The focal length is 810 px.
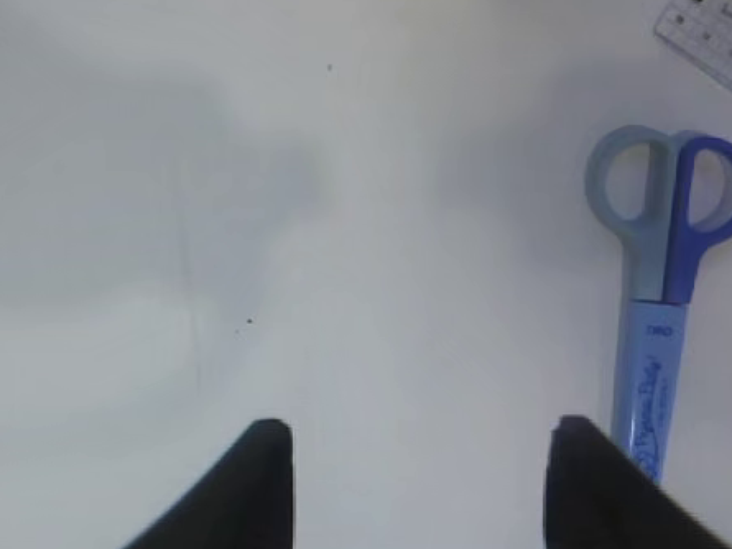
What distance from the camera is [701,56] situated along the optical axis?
0.842 ft

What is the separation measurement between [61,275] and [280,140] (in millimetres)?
75

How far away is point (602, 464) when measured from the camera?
101 millimetres

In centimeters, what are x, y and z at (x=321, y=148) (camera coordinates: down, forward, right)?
(-3.8, 24.7, -1.3)

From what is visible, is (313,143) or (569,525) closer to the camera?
(569,525)

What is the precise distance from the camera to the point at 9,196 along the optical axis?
0.238 m

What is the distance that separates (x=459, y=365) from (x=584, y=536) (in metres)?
0.158

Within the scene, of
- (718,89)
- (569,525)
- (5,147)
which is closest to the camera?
(569,525)

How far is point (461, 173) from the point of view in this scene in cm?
25.2

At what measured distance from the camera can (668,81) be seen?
0.842 ft

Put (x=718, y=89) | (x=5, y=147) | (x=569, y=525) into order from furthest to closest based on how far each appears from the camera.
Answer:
(x=718, y=89) → (x=5, y=147) → (x=569, y=525)

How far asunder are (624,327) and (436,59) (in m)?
0.105

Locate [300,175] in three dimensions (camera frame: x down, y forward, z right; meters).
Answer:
(-0.030, 0.246, -0.020)

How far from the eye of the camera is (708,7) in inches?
10.07

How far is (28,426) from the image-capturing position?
0.243 m

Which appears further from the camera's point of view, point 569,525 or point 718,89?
point 718,89

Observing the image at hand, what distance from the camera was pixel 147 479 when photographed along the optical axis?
0.247m

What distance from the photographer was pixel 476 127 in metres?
0.251

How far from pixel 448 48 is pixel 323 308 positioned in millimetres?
89

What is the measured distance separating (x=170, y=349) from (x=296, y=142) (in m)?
0.073

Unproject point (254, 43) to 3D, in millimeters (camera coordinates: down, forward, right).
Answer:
(-69, 243, -33)
